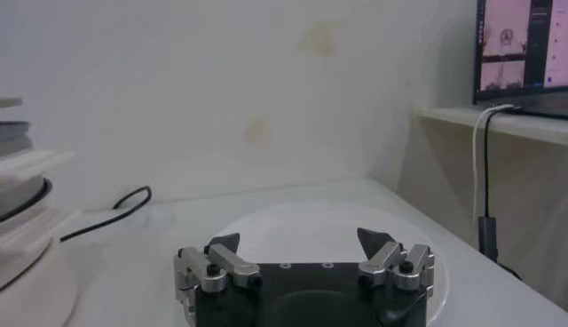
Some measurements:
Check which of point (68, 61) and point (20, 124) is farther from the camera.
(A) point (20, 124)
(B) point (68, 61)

B

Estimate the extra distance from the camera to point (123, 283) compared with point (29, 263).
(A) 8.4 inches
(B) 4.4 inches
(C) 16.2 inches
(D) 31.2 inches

B

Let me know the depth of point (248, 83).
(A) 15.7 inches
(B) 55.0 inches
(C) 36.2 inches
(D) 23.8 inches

D

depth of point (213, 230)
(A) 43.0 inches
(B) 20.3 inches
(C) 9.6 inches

B

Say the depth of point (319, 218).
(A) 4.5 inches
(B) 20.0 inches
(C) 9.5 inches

B

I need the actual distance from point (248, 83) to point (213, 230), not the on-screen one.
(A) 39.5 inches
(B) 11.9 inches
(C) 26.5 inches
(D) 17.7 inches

B

